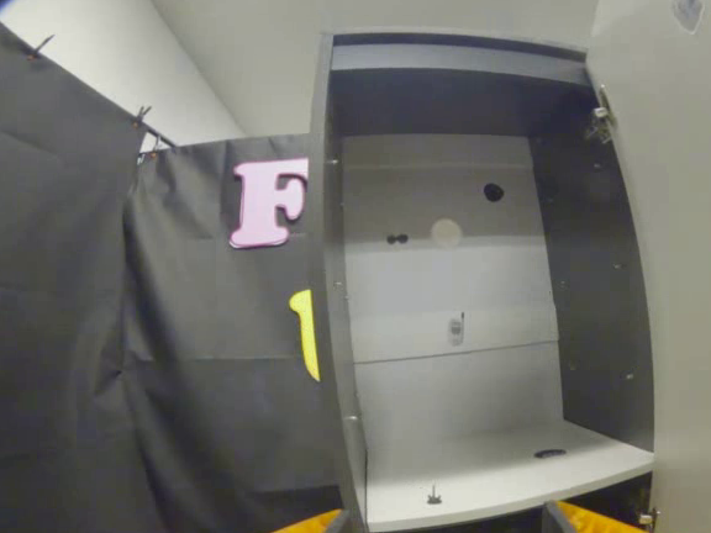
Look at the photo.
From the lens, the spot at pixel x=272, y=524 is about 840 millimeters away.
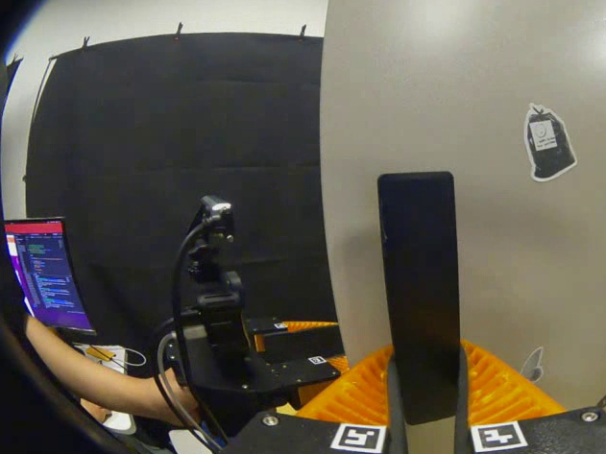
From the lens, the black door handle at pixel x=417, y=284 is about 103 millimeters away.
